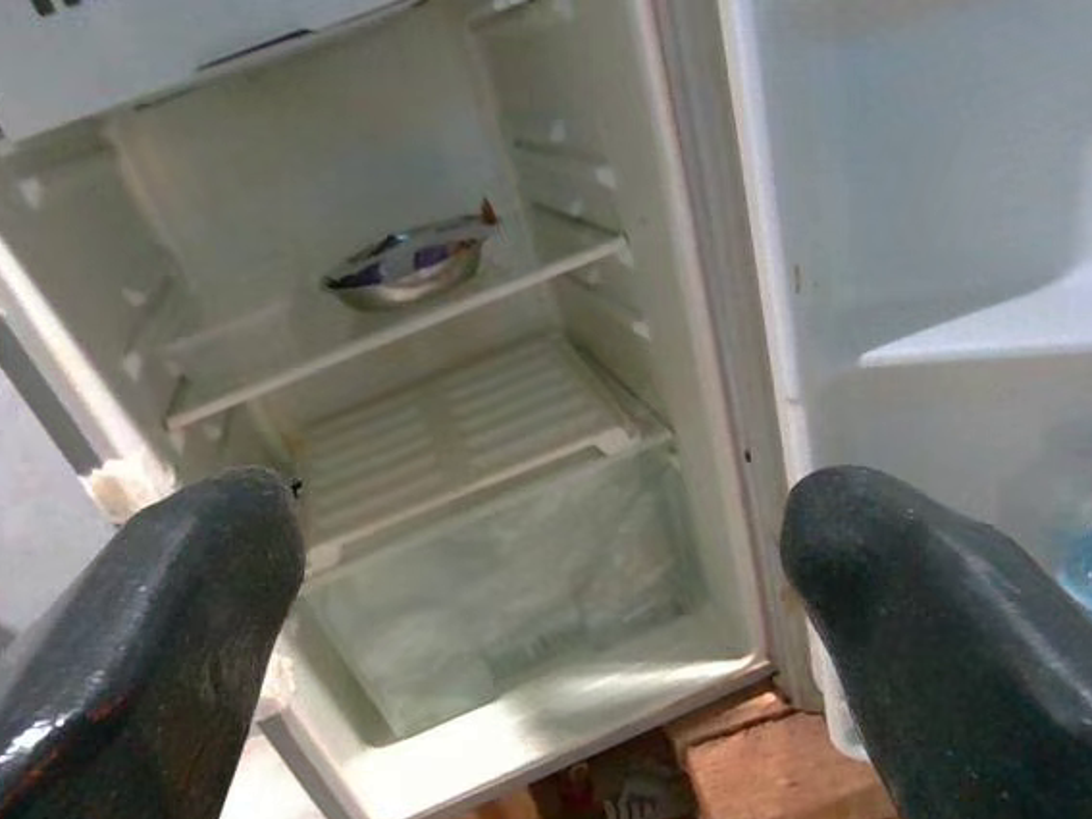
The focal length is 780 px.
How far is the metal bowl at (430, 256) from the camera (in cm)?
62.2
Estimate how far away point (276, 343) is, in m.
0.589
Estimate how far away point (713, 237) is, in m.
0.487
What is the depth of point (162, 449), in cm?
55.9
